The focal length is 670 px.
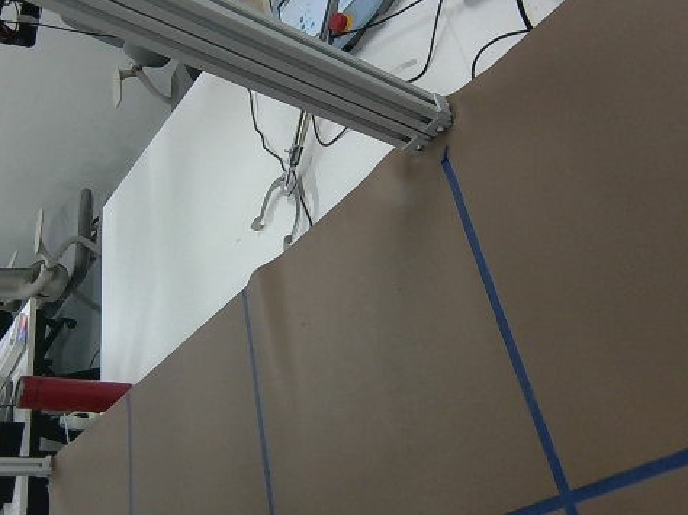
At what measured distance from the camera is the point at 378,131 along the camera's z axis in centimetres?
68.6

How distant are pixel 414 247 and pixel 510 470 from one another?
0.24 metres

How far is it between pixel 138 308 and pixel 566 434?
1.17 metres

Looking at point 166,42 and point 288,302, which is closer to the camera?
point 166,42

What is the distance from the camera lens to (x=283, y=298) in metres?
0.89

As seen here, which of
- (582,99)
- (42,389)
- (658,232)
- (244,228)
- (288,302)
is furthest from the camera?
(42,389)

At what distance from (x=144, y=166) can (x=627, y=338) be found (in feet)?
4.56

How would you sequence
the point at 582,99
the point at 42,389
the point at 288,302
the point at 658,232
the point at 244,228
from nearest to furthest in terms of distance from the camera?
1. the point at 658,232
2. the point at 582,99
3. the point at 288,302
4. the point at 244,228
5. the point at 42,389

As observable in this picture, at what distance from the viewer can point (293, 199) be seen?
43.61 inches

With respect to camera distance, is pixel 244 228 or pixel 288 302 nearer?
pixel 288 302

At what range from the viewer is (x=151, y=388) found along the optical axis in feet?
3.80

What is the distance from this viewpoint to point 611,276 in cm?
53.3

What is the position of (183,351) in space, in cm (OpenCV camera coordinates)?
(-25.8, 15.2, 109.3)

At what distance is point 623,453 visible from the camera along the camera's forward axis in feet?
1.65

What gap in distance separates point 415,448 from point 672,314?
282 mm

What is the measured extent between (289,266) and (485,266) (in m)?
0.33

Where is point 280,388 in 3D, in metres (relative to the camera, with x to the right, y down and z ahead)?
(-0.080, 0.165, 0.858)

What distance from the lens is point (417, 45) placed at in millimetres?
934

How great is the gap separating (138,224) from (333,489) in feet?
3.45

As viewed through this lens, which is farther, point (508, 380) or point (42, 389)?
point (42, 389)

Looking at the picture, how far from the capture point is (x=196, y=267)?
134.0 centimetres

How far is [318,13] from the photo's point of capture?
3.636 ft

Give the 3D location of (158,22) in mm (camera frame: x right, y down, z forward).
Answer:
(-146, -185, 521)
